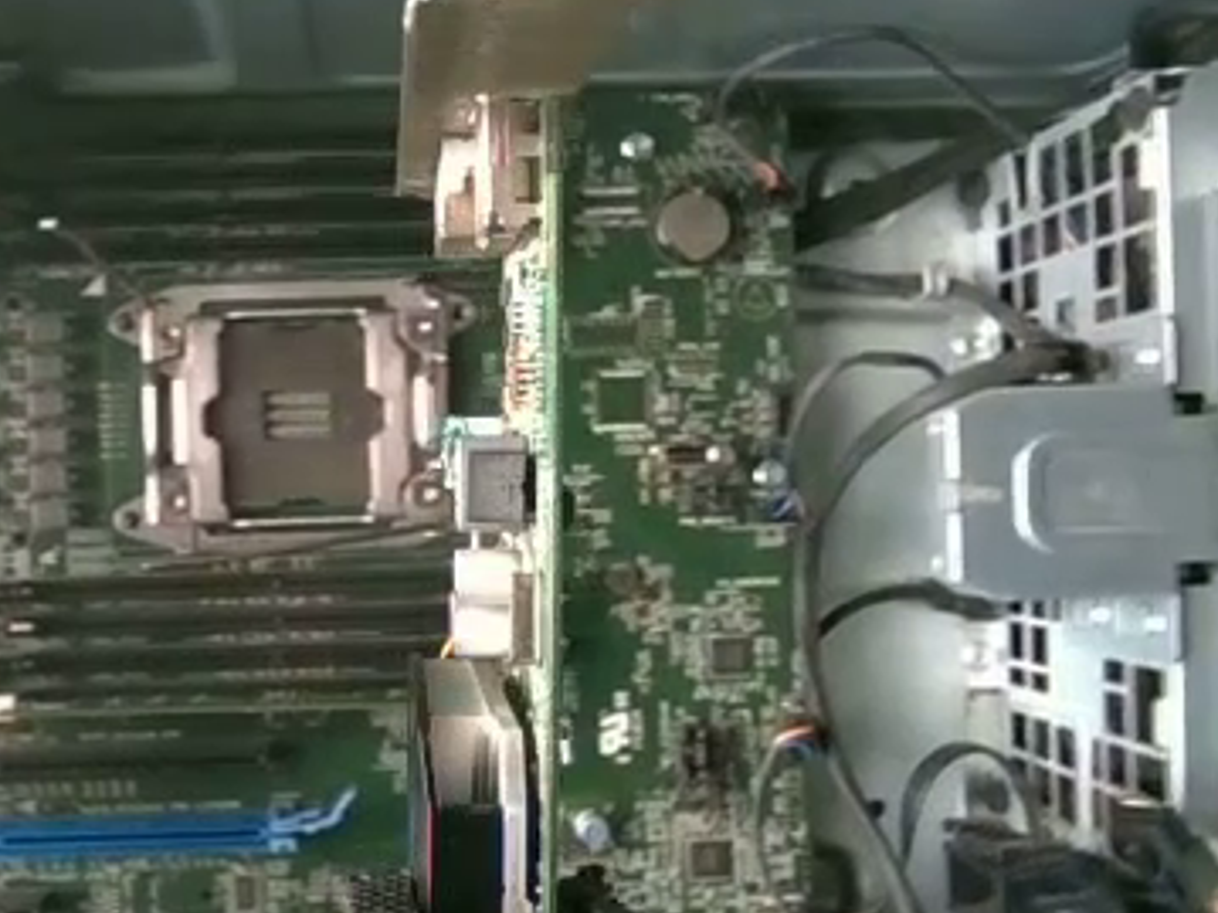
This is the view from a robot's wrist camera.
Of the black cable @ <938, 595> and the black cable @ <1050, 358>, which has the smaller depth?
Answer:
The black cable @ <1050, 358>
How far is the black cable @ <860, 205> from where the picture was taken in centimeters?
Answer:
39.7 centimetres
